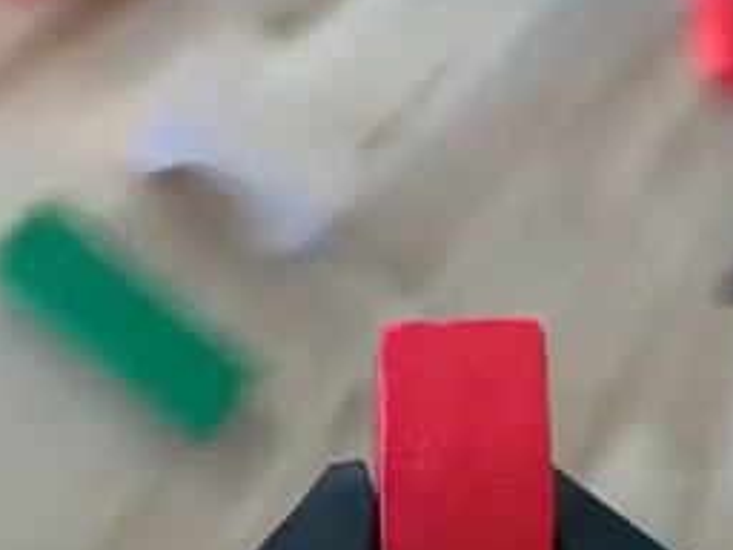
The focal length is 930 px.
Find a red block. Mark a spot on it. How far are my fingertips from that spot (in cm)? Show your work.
Where the fingertips would meet: pixel (447, 514), depth ≈ 11.0 cm
Red block: pixel (462, 488), depth ≈ 8.4 cm
Ahead = object depth - fingertip depth = 8.4 - 11.0 = -2.6 cm
Right of the fingertips ≈ -0.1 cm
Down from the fingertips ≈ -0.7 cm
Total distance = √(ahead² + right² + down²) = √((-2.6)² + (-0.1)² + (-0.7)²) = 2.7 cm
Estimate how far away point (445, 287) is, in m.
0.323
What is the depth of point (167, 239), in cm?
27.8
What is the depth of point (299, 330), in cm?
28.8
